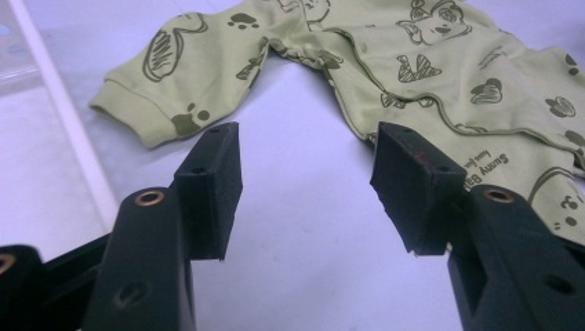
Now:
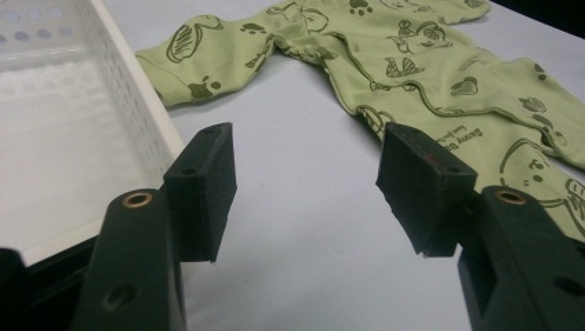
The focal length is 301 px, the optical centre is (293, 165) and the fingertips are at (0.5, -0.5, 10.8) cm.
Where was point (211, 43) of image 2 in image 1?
[195, 54]
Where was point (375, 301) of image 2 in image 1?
out of view
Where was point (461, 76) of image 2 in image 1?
[482, 76]
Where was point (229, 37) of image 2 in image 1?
[216, 39]
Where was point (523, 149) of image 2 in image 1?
[555, 181]
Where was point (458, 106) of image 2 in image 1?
[481, 123]
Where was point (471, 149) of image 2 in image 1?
[495, 180]
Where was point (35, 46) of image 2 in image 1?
out of view
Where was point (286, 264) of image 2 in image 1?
out of view
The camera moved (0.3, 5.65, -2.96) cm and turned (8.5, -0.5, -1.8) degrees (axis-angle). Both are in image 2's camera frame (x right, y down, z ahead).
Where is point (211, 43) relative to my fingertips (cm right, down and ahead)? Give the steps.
Same point in image 1: (195, 54)
Lens distortion: small
With the camera's turn undone = (195, 54) rotated by (-8.5, 0.5, 1.8) degrees = (205, 100)
Disparity in y = 100 − 43 = 57 px
Pixels from centre = 100 − 165 = -65 px
Depth = (focal length × move down − pixels from centre × move ahead) / disparity = (301 × 5.65 − (-65) × (-2.96)) / 57 = (1700.65 − 192.4) / 57 = 1508.25 / 57 = 26.5 cm
Right of the camera ≈ -7.2 cm
Down from the camera ≈ -10.9 cm
From the fingertips = (right, down, depth) − fingertips = (-7.2, -10.9, 26.5) − (0.5, -0.5, 10.8) = (-7.7, -10.4, 15.7) cm
If I closed now, would that point be between the fingertips? no
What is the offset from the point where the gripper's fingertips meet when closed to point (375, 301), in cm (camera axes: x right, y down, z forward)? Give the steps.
Same point in image 1: out of view, so can't triangulate
Depth by eye ≈ 15.0 cm
Right of the camera = (x − centre x) × depth / focal length = (375 − 293) × 15.0 / 301 = 4.1 cm
Down from the camera = (y − centre y) × depth / focal length = (301 − 165) × 15.0 / 301 = 6.8 cm
From the fingertips = (right, down, depth) − fingertips = (4.1, 6.8, 15.0) − (0.5, -0.5, 10.8) = (3.6, 7.3, 4.2) cm
If I closed now, would that point be between the fingertips? no
